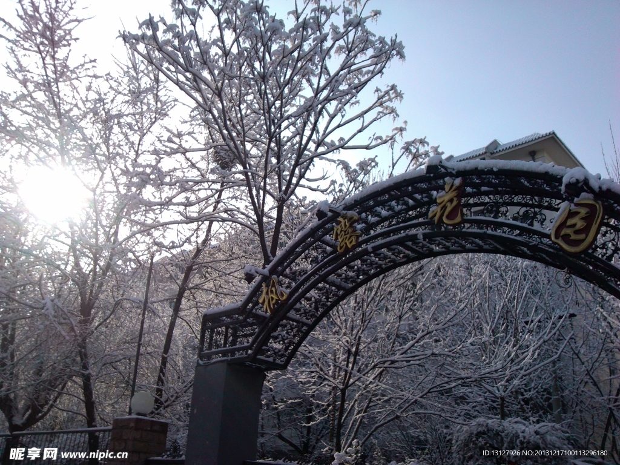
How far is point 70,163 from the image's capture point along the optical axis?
1187 cm

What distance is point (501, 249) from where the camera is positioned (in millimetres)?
5754

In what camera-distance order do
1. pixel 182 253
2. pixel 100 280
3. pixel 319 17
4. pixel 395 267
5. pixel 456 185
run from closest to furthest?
pixel 456 185, pixel 395 267, pixel 319 17, pixel 100 280, pixel 182 253

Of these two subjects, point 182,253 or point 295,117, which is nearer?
point 295,117

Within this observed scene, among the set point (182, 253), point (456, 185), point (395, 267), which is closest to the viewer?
point (456, 185)

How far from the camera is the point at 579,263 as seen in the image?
191 inches

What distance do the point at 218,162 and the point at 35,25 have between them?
540 centimetres

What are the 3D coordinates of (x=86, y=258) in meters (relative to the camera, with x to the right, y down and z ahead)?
(-5.38, 0.62, 11.70)

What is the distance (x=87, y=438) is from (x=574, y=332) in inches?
523

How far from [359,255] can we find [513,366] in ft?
22.6

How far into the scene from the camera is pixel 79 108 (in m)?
12.2

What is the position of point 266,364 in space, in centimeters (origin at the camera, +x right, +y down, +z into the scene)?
(-67, 200, 737)

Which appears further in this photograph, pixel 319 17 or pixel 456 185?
pixel 319 17

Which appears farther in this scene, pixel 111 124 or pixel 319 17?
pixel 111 124

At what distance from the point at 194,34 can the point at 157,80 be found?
17.9 ft

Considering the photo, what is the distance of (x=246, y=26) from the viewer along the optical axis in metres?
8.03

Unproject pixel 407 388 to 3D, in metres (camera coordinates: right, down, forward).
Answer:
(2.35, 3.78, 11.77)

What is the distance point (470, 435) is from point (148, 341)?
8.28 meters

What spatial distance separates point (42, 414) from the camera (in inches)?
471

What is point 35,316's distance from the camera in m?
11.0

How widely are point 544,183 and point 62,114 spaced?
36.6 feet

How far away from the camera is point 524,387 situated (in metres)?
13.2

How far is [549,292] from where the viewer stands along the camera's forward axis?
1469 centimetres
